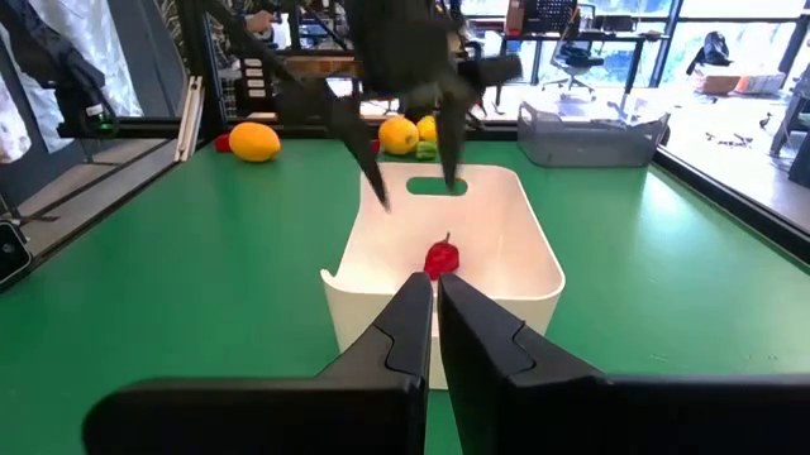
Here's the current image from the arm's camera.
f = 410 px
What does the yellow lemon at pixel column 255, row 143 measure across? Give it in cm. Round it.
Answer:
7cm, roughly.
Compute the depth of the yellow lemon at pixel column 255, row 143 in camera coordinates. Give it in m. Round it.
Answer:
Somewhere near 0.59m.
